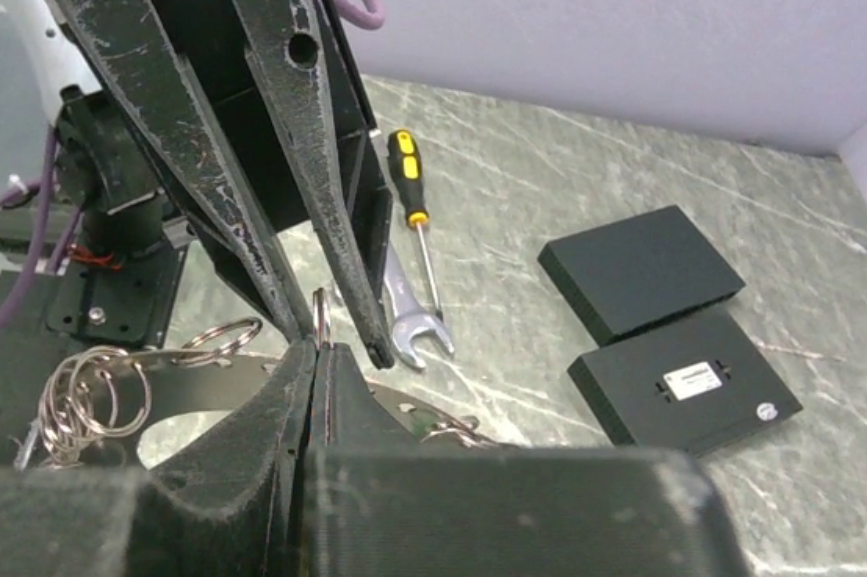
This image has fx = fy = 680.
To be level with the wrench, the gripper must still advance 23.8 cm.
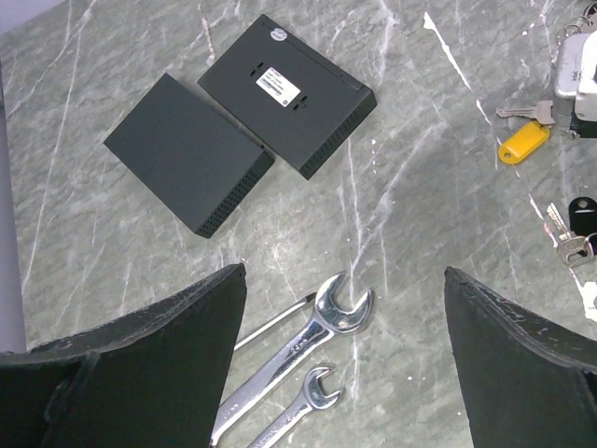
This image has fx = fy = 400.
To be level with the yellow tag, the gripper must still advance 19.5 cm.
